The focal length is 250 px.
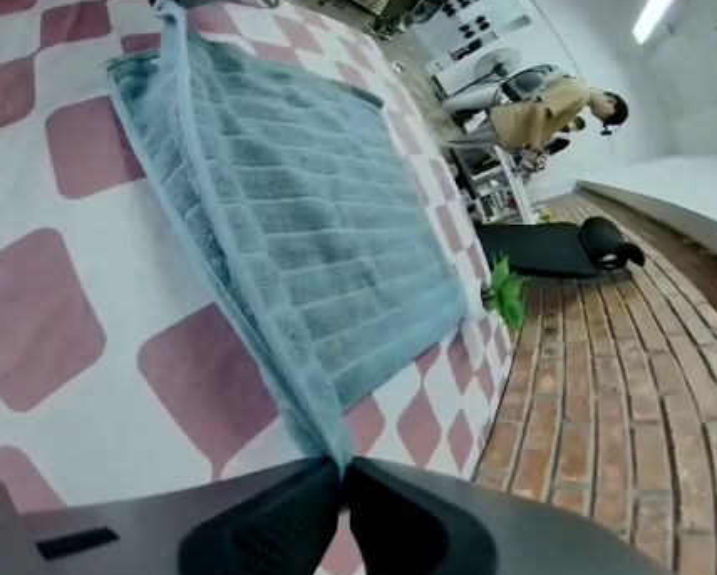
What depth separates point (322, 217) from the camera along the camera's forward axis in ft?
0.67

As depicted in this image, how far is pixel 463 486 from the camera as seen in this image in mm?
63

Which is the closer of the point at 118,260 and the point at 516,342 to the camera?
the point at 118,260

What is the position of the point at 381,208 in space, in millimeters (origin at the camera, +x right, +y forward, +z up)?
(24, 268, 84)

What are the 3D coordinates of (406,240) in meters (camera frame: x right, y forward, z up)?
(0.053, 0.285, 0.053)

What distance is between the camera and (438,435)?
10.41 inches

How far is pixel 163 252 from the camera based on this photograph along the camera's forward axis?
0.407 ft

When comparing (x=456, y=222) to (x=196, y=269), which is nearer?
(x=196, y=269)

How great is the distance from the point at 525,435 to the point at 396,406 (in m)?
0.30

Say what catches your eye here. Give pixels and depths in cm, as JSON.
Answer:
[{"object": "towel", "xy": [300, 215], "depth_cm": 19.1}]

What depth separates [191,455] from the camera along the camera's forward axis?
103mm

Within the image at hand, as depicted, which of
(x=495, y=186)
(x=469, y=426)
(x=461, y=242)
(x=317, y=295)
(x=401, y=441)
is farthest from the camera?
(x=495, y=186)

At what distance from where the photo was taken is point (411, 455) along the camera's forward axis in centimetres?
22.3

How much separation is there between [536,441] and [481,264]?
346 mm

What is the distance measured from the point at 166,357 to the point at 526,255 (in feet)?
2.96

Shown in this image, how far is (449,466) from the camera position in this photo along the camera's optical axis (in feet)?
0.89

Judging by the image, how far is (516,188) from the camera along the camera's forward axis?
1.38 m

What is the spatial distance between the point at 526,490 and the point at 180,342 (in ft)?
1.44
